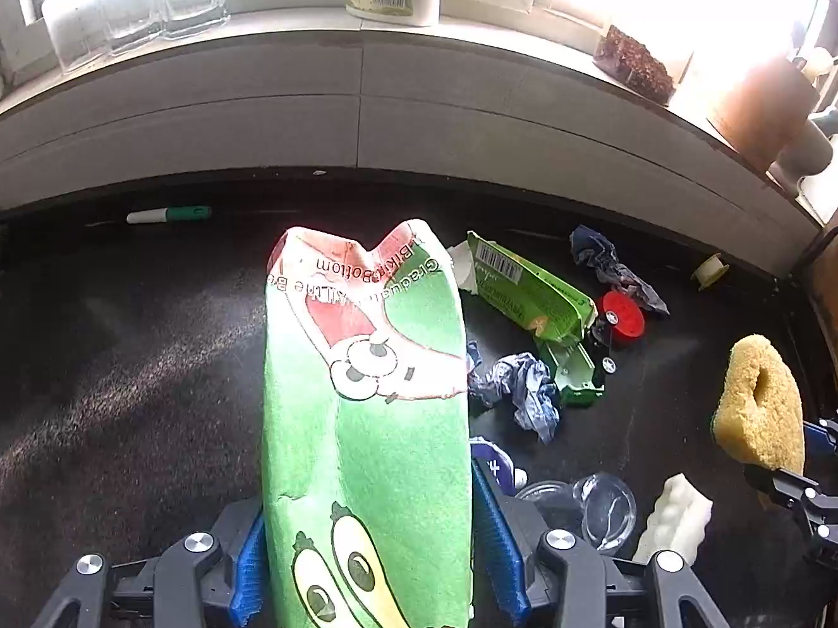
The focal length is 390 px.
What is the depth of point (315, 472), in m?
0.086
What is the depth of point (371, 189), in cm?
31.7
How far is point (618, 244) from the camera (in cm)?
34.5
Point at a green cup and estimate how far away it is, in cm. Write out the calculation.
Pixel: (368, 465)
Edges: (261, 476), (472, 472)
Size in the image = √((472 - 261)² + (476 - 472)²) = 211 px
Real size ≈ 4.9 cm
Depth = focal length · real size / size in the image = 390 · 4.9 / 211 = 9.1 cm
